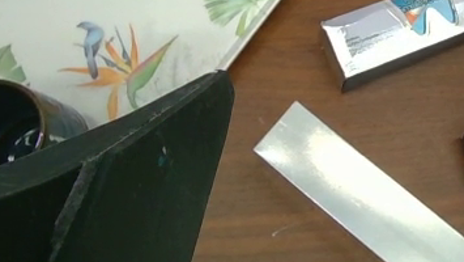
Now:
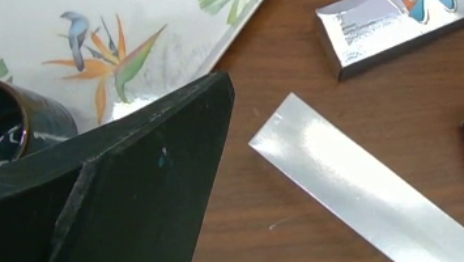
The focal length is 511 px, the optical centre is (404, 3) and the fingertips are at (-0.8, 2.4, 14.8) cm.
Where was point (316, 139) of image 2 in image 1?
[320, 147]
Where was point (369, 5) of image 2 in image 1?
[372, 19]
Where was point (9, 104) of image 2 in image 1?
[28, 107]
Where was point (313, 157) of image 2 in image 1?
[315, 164]
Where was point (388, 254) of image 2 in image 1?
out of view
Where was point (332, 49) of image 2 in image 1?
[336, 60]
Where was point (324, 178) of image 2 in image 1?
[326, 185]
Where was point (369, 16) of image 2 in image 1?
[372, 29]
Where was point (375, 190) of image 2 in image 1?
[377, 198]
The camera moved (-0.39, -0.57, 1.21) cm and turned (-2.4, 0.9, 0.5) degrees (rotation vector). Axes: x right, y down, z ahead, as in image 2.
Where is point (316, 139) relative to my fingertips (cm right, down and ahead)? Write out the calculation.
Match in image 1: (320, 147)
Lens distortion: small
With the camera's turn undone = (320, 147) rotated by (2.4, -0.9, -0.5) degrees = (314, 125)
Disparity in y = 125 − 139 = -14 px
Pixels from centre = 125 − 3 = 122 px
Depth = (focal length × move down − pixels from centre × move ahead) / disparity = (511 × (-0.57) − 122 × 1.21) / (-14) = (-291.27 − 147.62) / (-14) = -438.89 / (-14) = 31.3 cm
Right of the camera = (x − centre x) × depth / focal length = (316 − 404) × 31.3 / 511 = -5.4 cm
Down from the camera = (y − centre y) × depth / focal length = (139 − 3) × 31.3 / 511 = 8.3 cm
Offset = (right, down, depth) − fingertips = (-5.4, 8.3, 31.3) − (-0.8, 2.4, 14.8) = (-4.6, 5.9, 16.5) cm
Between the fingers? no
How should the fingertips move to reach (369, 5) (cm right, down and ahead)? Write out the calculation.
Match in image 1: (372, 19)
Lens distortion: small
With the camera's turn undone = (372, 19) rotated by (2.4, -0.9, -0.5) degrees = (364, -2)
Disparity in y = -2 − 5 = -7 px, too small to triangulate
Depth by eye ≈ 36.3 cm
Right of the camera = (x − centre x) × depth / focal length = (369 − 404) × 36.3 / 511 = -2.5 cm
Down from the camera = (y − centre y) × depth / focal length = (5 − 3) × 36.3 / 511 = 0.1 cm
Offset = (right, down, depth) − fingertips = (-2.5, 0.1, 36.3) − (-0.8, 2.4, 14.8) = (-1.7, -2.3, 21.5) cm
Between the fingers? no
